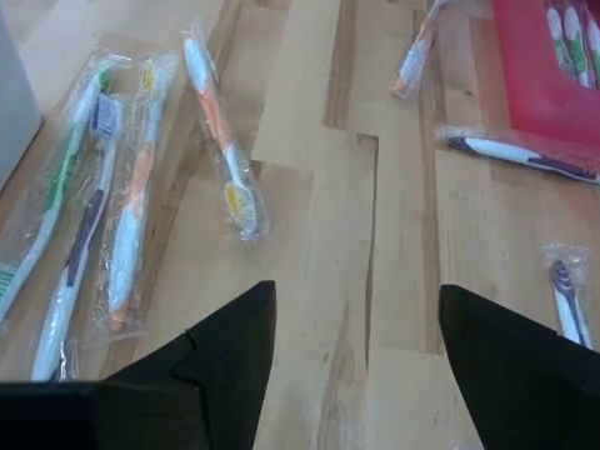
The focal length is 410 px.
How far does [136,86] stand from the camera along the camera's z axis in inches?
11.13

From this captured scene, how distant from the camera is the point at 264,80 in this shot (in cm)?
31.2

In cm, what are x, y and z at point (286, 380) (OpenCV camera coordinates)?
(-0.6, 7.9, 20.4)

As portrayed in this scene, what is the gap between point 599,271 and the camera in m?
0.263

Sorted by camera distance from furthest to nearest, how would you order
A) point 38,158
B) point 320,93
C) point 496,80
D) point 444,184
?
point 496,80 → point 320,93 → point 444,184 → point 38,158

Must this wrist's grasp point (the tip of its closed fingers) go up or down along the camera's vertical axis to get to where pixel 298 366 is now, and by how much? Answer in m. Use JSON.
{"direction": "down", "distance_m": 0.053}

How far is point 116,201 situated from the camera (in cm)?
23.7

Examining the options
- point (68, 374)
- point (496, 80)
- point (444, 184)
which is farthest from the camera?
point (496, 80)

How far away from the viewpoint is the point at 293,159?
0.277 metres

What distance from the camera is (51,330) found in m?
0.199

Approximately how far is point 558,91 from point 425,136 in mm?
94

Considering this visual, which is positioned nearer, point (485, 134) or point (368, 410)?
point (368, 410)

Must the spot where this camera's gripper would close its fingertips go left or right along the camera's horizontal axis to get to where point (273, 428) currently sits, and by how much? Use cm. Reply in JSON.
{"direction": "left", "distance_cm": 2.9}

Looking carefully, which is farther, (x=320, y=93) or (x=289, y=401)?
(x=320, y=93)

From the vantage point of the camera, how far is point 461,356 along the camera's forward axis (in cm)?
9.1

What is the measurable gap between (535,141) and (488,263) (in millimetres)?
122

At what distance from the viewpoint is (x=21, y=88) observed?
0.765ft

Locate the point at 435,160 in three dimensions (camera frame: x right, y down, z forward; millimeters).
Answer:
(100, -48, 294)

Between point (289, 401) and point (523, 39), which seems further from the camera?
point (523, 39)

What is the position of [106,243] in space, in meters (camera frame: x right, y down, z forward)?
(-0.104, 0.010, 0.224)

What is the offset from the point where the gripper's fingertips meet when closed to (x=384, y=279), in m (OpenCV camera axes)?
(0.034, 0.013, 0.132)

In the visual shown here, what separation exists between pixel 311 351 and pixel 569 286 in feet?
0.577

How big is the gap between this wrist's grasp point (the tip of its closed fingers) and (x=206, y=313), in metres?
0.129

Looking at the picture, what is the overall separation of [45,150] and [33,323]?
0.356 ft

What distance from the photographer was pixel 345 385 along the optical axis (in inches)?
8.13

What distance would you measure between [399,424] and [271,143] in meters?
0.190

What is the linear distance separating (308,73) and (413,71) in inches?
3.52
